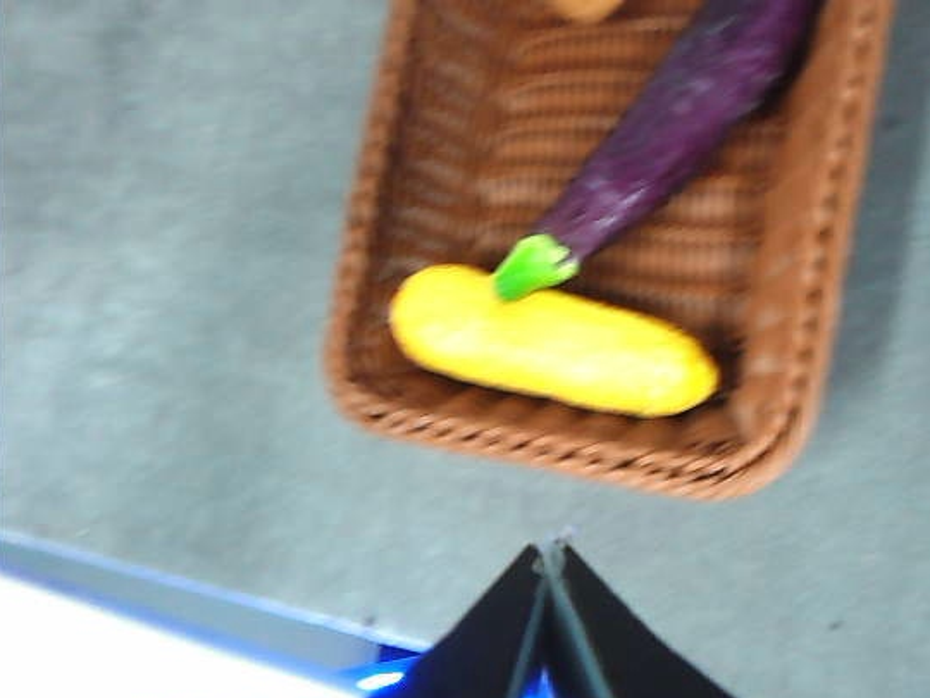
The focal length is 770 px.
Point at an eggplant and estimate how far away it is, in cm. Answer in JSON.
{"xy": [737, 47], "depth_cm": 28.6}
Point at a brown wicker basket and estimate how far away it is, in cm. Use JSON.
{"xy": [496, 93], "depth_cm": 35.5}
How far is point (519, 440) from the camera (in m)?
0.289
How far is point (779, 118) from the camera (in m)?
0.318
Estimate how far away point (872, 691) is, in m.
0.298
